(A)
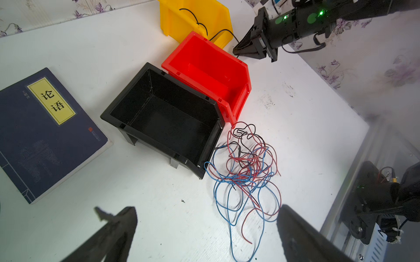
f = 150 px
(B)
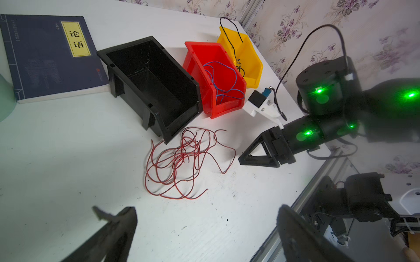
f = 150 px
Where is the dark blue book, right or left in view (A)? left
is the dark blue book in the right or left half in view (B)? left
